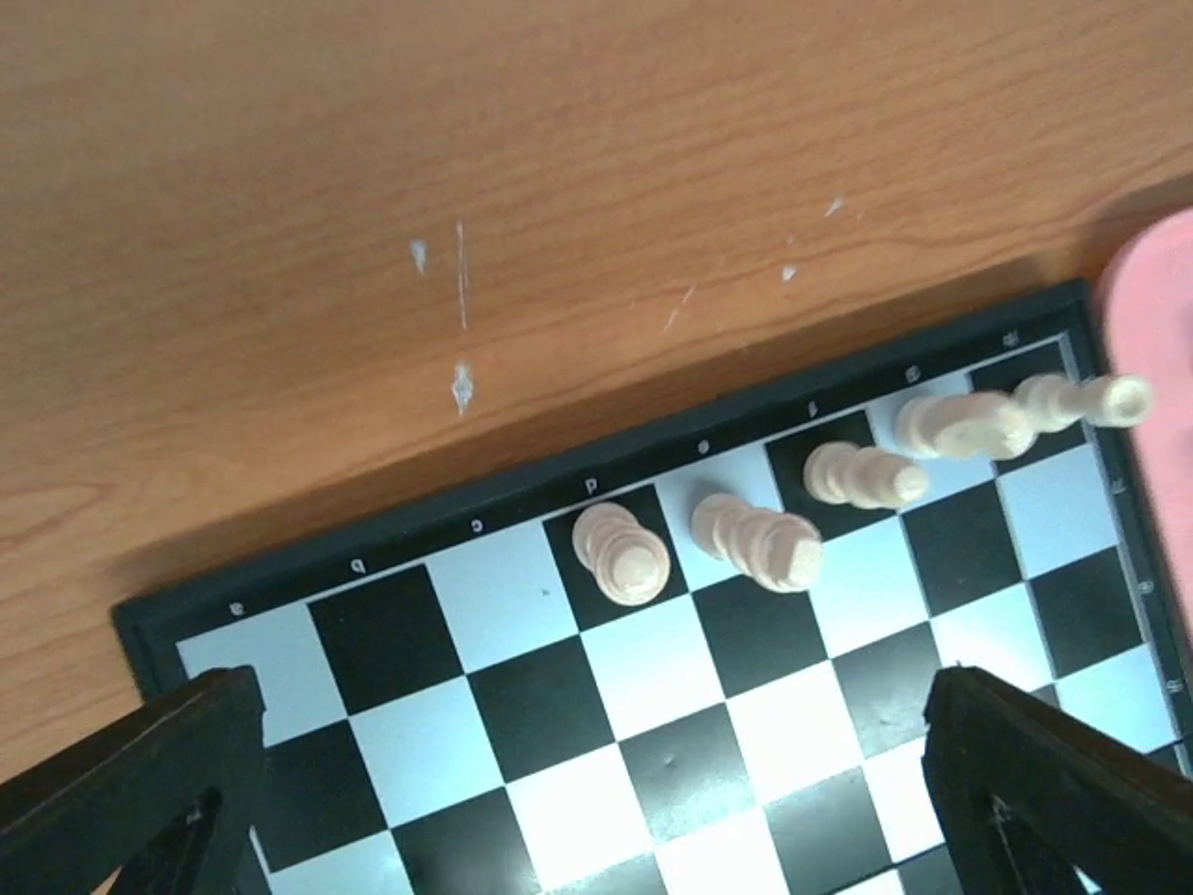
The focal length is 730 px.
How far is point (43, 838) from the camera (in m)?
0.059
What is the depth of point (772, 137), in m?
0.213
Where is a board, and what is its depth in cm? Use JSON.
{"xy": [487, 728], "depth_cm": 19.0}
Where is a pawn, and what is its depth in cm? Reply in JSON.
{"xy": [843, 474], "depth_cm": 18.0}
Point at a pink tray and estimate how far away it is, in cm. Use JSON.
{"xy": [1145, 289], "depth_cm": 22.5}
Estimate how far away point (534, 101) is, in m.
0.204
